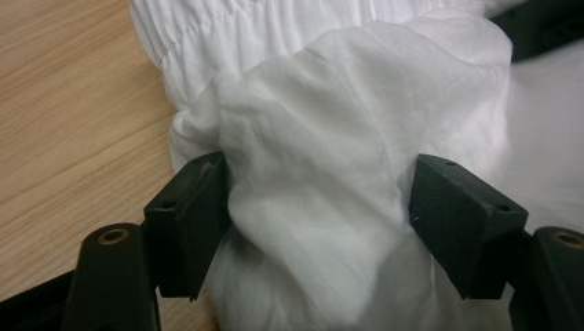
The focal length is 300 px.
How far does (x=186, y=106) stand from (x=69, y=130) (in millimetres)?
54

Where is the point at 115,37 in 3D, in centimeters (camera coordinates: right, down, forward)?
(-8.4, -6.0, 14.0)

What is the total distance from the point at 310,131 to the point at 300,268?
41 mm

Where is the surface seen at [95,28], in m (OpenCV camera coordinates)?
(-0.095, -0.066, 0.143)

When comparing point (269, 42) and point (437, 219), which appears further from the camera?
point (269, 42)

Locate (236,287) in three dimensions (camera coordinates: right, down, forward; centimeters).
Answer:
(-1.6, 3.6, 8.7)

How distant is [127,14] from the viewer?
0.15 metres

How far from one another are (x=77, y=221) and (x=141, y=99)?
53 millimetres

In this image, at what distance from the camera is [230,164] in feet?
0.32

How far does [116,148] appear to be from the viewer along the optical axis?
11.6 centimetres

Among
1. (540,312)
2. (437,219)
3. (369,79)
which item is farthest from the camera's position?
(369,79)

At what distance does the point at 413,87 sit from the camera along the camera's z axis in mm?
109

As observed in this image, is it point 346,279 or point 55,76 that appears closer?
point 346,279

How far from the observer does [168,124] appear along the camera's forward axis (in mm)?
111

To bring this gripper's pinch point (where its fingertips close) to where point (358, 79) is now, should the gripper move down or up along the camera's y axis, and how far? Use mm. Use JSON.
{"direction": "up", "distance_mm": 39}

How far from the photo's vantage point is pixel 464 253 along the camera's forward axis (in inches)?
2.78

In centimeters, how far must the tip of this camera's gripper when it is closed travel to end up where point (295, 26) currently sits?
6.4

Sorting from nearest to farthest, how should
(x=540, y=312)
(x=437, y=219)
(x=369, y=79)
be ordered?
(x=540, y=312), (x=437, y=219), (x=369, y=79)

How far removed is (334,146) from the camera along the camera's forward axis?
0.310ft

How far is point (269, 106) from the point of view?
0.320 feet

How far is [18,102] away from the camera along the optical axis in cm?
12.4

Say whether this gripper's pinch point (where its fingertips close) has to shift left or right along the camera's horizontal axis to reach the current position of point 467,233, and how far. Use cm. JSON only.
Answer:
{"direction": "right", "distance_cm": 3.2}

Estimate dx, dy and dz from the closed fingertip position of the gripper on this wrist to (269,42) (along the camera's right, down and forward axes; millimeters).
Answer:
(-19, -57, 5)

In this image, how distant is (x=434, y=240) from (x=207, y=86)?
89 millimetres

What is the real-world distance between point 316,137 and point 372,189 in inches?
0.94

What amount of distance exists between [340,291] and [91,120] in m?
0.12

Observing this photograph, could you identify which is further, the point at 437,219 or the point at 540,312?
the point at 437,219
